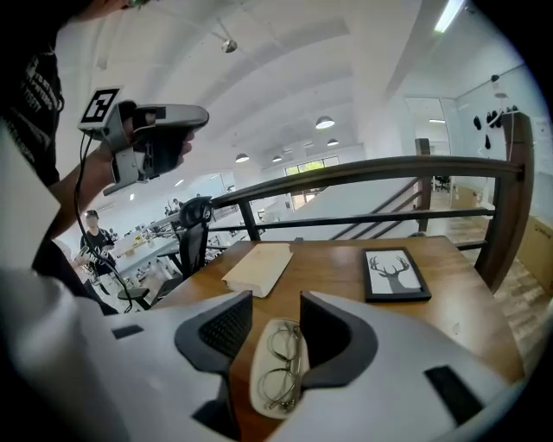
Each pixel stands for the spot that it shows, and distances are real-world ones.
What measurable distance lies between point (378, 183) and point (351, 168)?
1611 mm

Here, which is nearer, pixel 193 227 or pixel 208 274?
pixel 208 274

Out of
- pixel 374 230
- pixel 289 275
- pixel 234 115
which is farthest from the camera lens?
pixel 234 115

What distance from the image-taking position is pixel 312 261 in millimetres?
416

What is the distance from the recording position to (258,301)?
314mm

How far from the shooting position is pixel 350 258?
1.210 ft

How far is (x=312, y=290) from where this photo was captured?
30.3cm

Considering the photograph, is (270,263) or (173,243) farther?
(173,243)

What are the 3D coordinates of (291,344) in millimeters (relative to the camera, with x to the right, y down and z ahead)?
(26, 210, 182)

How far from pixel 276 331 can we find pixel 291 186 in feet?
1.690

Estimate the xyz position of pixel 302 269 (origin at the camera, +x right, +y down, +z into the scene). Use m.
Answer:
(0.081, 0.137, 0.390)

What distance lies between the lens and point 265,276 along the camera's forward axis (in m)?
0.331

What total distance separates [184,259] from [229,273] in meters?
0.319

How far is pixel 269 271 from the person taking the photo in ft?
1.141

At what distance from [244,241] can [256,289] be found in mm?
452

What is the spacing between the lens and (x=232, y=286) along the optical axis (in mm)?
365

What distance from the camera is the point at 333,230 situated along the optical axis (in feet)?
6.607

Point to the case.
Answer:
(257, 394)
